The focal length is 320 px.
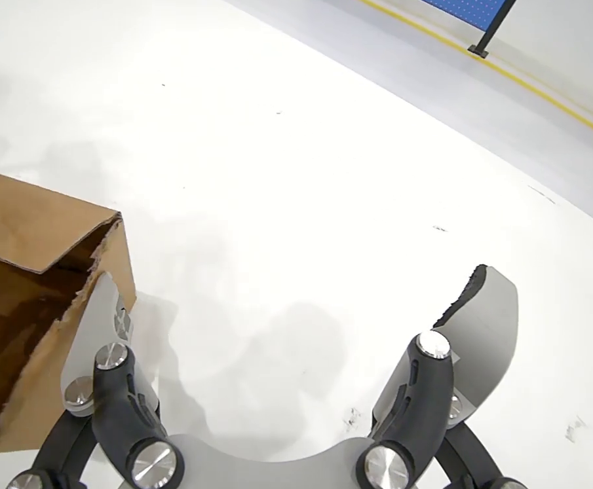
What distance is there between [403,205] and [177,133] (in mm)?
196

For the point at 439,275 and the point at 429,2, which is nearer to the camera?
the point at 439,275

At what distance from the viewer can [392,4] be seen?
2296 millimetres

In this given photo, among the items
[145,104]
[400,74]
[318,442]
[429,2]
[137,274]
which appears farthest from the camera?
[429,2]

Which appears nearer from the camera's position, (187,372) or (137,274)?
(187,372)

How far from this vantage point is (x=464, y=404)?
0.246 ft

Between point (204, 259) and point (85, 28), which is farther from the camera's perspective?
point (85, 28)

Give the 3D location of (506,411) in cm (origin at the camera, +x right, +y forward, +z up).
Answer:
(12.7, 18.9, -10.3)

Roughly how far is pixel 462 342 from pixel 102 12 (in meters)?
0.477

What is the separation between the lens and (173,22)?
361mm

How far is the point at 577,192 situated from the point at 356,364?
190.0cm

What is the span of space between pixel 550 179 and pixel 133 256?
6.197ft

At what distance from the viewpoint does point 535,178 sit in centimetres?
149.8

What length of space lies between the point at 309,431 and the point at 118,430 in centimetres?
12.1

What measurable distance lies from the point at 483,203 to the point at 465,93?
1.870 metres

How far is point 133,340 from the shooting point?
16.6cm

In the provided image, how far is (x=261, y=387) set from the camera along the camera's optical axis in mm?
167

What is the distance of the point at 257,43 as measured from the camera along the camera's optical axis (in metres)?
0.368

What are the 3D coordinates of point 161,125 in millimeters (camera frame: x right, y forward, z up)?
(-116, 261, 98)

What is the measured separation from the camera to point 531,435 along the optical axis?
0.602 feet

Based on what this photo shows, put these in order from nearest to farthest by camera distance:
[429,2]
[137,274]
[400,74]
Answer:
[137,274], [400,74], [429,2]

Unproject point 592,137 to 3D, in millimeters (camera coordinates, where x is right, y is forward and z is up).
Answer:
(1775, 1875, 643)

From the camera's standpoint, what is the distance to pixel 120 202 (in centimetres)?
21.2
